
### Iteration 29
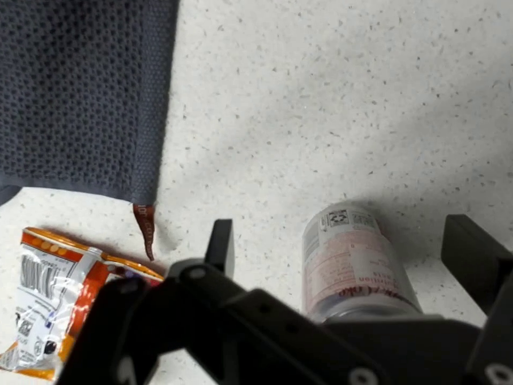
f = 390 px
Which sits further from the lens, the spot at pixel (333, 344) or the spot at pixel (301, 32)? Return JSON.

{"result": "spot at pixel (301, 32)"}

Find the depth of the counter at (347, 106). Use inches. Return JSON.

{"result_in": 8.9}

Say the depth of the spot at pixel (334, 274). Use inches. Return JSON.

{"result_in": 7.0}


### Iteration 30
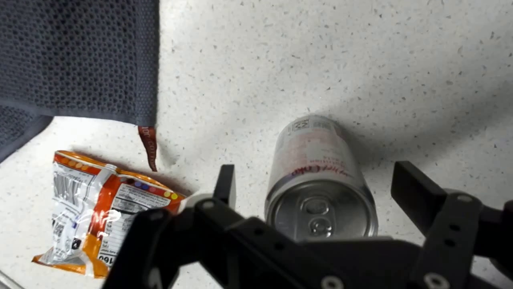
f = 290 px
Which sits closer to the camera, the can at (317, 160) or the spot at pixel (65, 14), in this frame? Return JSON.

{"result": "can at (317, 160)"}

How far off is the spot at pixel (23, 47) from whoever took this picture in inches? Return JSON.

{"result_in": 8.6}

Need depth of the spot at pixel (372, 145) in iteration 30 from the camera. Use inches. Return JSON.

{"result_in": 8.8}


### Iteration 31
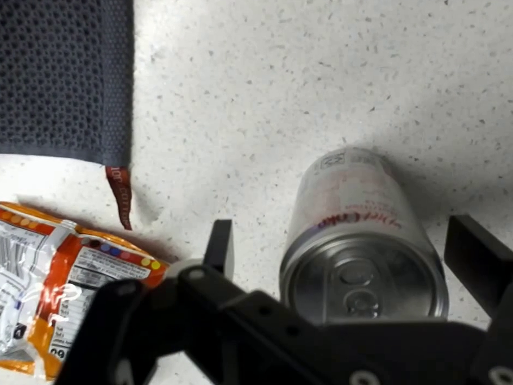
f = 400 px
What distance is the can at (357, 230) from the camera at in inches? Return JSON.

{"result_in": 4.8}

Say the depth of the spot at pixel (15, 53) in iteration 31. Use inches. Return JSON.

{"result_in": 8.6}

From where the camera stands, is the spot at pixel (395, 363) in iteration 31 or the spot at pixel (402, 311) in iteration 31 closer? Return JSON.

{"result": "spot at pixel (395, 363) in iteration 31"}


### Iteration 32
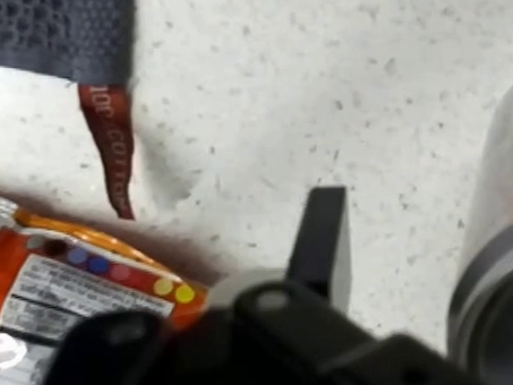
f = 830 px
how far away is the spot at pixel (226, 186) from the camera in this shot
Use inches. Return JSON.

{"result_in": 9.5}


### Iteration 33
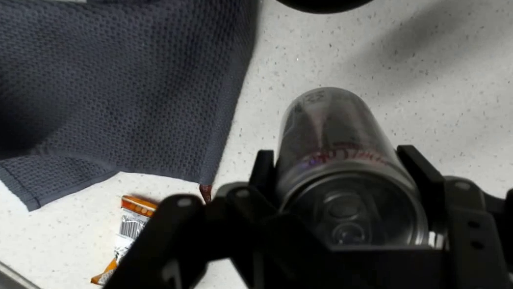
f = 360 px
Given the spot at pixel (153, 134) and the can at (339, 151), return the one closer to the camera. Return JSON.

{"result": "can at (339, 151)"}


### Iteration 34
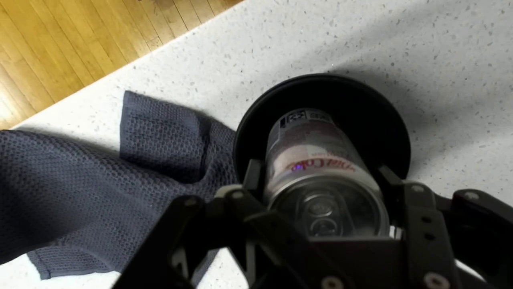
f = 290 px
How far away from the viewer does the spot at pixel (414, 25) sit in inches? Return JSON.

{"result_in": 8.4}

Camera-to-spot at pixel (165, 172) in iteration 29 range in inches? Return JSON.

{"result_in": 10.0}

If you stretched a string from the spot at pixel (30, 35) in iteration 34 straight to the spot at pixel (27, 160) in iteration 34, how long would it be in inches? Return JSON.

{"result_in": 43.1}

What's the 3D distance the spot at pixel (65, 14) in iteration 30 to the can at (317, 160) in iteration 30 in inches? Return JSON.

{"result_in": 8.0}

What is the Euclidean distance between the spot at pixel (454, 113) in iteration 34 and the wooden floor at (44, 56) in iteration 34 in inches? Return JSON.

{"result_in": 52.9}

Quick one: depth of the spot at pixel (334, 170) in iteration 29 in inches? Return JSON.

{"result_in": 9.5}

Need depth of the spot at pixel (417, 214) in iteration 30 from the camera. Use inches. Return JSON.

{"result_in": 5.3}

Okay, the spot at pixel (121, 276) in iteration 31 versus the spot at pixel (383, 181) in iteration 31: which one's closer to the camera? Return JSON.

{"result": "spot at pixel (383, 181) in iteration 31"}

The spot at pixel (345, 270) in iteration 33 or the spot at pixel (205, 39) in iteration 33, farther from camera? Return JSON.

{"result": "spot at pixel (205, 39) in iteration 33"}

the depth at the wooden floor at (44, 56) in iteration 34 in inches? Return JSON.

{"result_in": 43.8}

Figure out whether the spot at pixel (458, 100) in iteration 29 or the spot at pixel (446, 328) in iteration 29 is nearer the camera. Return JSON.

{"result": "spot at pixel (446, 328) in iteration 29"}

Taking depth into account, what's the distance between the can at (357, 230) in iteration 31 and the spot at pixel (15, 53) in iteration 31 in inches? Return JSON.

{"result_in": 8.2}

